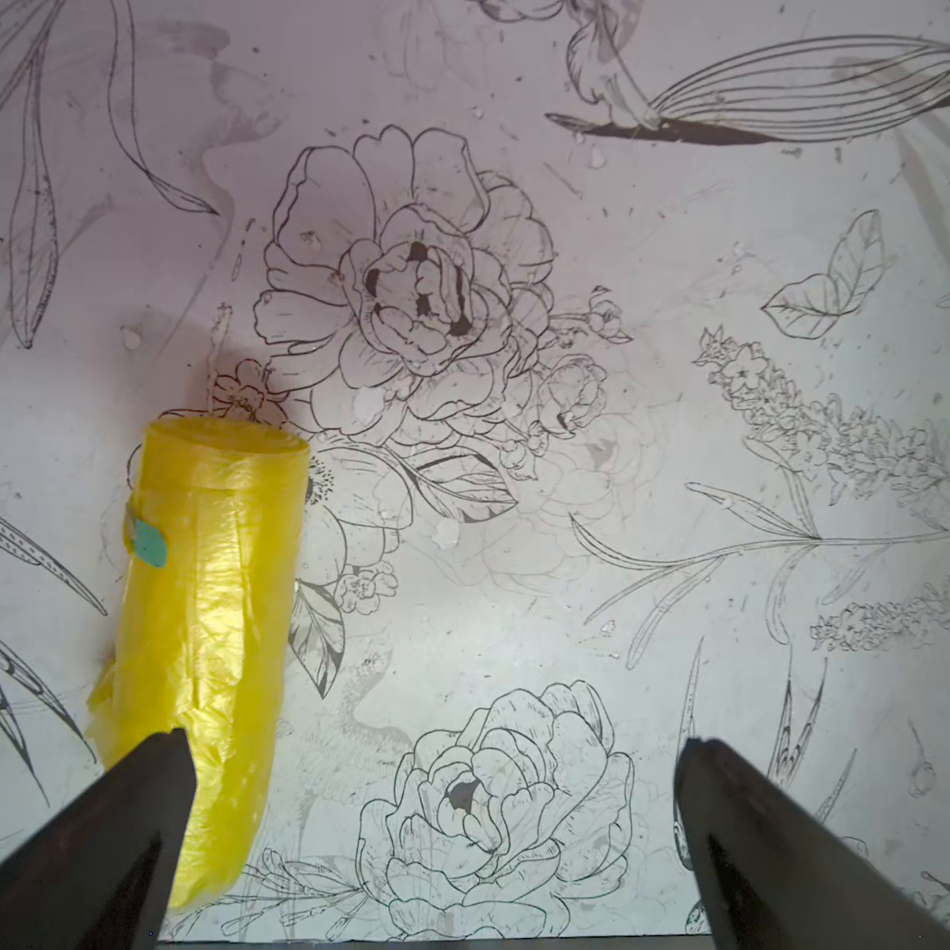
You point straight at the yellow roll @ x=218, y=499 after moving 6 centimetres to the left and 1 centimetre up.
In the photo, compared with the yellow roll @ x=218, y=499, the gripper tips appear lower.
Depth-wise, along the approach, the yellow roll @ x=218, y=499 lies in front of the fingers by 6 centimetres.
